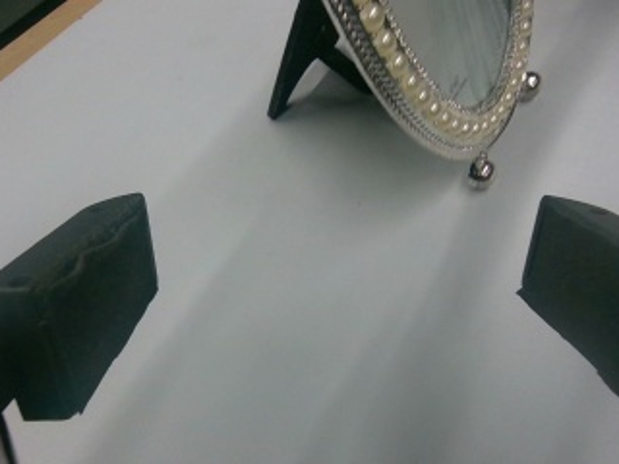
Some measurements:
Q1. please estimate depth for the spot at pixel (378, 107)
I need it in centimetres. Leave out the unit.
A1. 21.4

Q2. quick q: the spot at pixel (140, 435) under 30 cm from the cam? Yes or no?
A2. yes

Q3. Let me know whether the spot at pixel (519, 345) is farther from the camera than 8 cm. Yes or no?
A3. yes

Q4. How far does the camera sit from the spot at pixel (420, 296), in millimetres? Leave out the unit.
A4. 155

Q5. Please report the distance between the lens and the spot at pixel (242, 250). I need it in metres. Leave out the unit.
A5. 0.184

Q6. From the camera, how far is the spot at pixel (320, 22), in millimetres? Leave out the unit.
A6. 191

